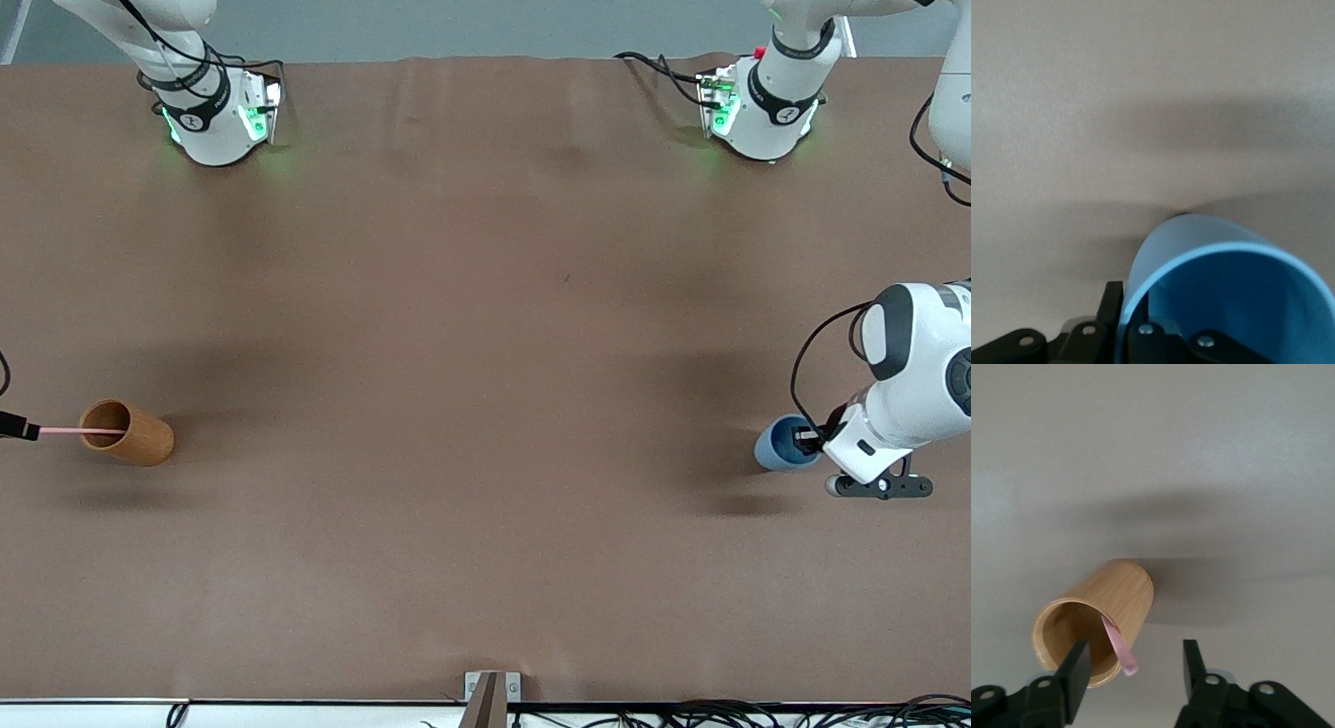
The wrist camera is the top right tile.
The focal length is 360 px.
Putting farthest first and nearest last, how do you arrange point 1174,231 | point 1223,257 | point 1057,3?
point 1223,257 > point 1057,3 > point 1174,231

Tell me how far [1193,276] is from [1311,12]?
0.163m

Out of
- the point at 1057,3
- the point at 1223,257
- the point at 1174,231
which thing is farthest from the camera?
the point at 1223,257

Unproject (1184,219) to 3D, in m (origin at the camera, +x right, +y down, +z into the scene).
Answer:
(0.017, 0.020, 0.195)

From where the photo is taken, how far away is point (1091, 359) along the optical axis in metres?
0.102

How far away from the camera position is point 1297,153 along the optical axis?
0.208 m

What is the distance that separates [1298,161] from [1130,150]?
9.8cm

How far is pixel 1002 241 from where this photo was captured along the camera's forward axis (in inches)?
8.28

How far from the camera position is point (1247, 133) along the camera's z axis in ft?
0.672

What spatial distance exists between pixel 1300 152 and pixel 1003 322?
206 millimetres

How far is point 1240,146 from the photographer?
206 mm

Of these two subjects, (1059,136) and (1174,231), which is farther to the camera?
(1059,136)

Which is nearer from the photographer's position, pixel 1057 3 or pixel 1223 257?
pixel 1057 3

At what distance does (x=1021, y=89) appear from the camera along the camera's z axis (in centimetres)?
19.7

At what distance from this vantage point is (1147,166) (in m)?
0.206

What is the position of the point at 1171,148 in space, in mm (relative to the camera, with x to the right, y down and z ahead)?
(11, -19, 205)

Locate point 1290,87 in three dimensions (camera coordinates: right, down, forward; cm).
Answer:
(7.7, -5.3, 20.1)

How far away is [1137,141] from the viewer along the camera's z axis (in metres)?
0.204

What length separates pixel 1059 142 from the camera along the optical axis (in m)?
0.202

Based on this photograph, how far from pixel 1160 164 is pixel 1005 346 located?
0.409 ft

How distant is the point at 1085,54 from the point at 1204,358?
160 millimetres

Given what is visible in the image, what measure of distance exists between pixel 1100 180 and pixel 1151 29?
0.088 meters

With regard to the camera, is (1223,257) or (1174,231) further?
(1223,257)
